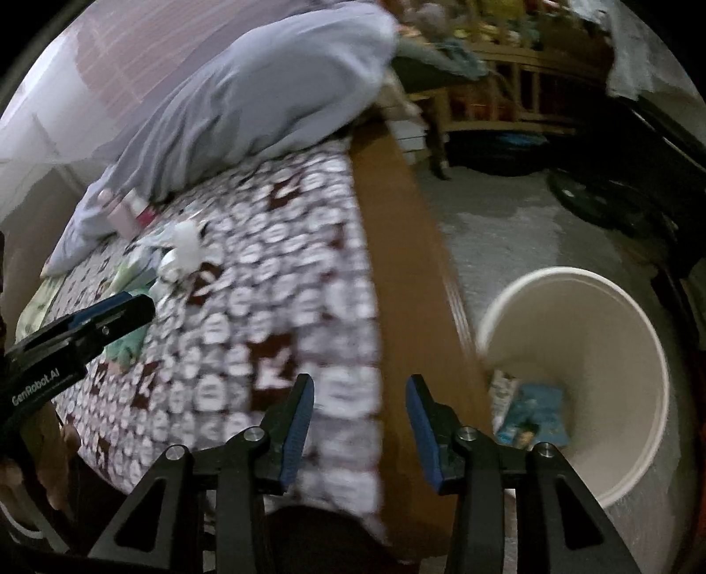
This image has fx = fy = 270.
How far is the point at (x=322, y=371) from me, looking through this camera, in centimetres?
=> 15.3 cm
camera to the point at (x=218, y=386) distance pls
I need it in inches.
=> 7.1 in
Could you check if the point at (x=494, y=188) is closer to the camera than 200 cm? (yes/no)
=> yes
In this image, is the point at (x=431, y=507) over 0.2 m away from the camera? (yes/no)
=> no
